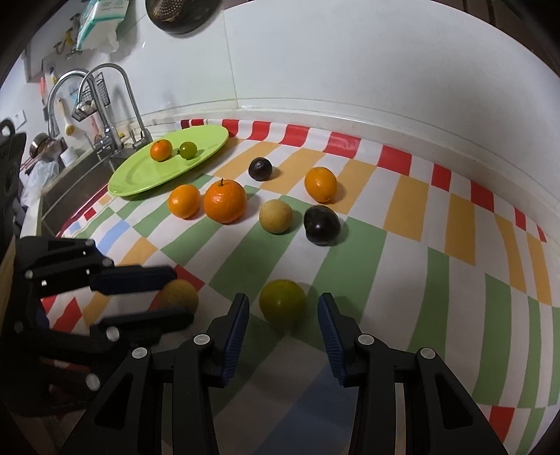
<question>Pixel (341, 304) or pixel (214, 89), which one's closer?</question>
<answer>pixel (341, 304)</answer>
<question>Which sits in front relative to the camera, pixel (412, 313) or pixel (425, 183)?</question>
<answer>pixel (412, 313)</answer>
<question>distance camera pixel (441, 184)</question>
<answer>208 mm</answer>
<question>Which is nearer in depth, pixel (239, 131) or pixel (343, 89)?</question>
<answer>pixel (343, 89)</answer>
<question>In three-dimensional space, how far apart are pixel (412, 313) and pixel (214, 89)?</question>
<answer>449 mm</answer>
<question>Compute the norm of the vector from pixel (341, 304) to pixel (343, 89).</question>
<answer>269 mm</answer>
